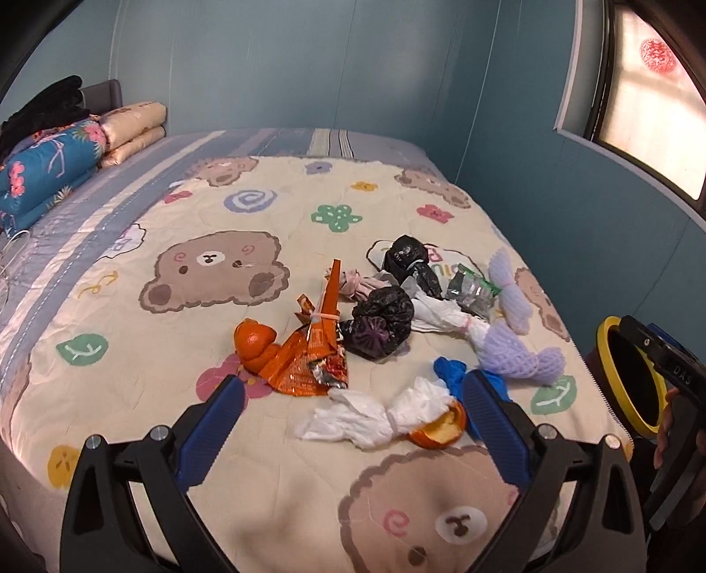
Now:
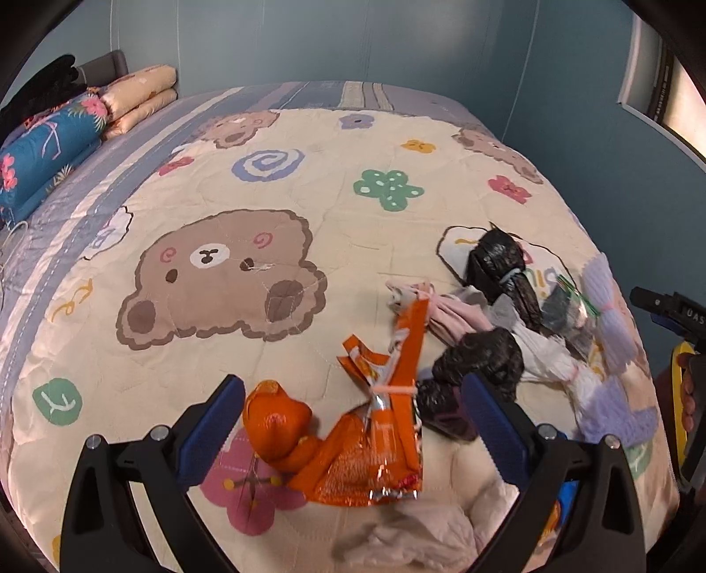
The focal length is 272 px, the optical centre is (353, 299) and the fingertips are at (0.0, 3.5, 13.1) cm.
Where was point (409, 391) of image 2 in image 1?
[333, 317]
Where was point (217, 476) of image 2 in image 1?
[211, 383]
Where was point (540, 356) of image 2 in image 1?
[435, 310]
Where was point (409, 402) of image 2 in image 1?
[333, 323]
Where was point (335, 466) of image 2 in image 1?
[289, 366]
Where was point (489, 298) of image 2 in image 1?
[399, 279]
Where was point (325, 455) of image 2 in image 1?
[282, 356]
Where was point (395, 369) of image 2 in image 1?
[323, 303]
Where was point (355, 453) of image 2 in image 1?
[302, 356]
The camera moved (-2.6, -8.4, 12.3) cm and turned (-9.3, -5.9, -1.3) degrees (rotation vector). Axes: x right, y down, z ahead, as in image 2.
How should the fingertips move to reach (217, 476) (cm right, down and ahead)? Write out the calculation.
Match in image 1: (211, 383)
Lens distortion: too large to triangulate
Depth ≈ 14.4 cm
Right of the camera ≈ -9.6 cm
Down from the camera ≈ 12.5 cm
Offset = (right, down, depth) - fingertips = (-9.6, 12.5, 14.4) - (0.0, 3.5, 13.1) = (-9.6, 9.0, 1.3) cm
Would closing now pinch that exact spot? no
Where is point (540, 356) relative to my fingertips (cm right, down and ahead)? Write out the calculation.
Match in image 1: (435, 310)
Lens distortion: too large to triangulate
Depth ≈ 19.1 cm
Right of the camera ≈ 16.2 cm
Down from the camera ≈ 4.9 cm
Offset = (right, down, depth) - fingertips = (16.2, 4.9, 19.1) - (0.0, 3.5, 13.1) = (16.2, 1.4, 6.0) cm
Would closing now pinch that exact spot? no
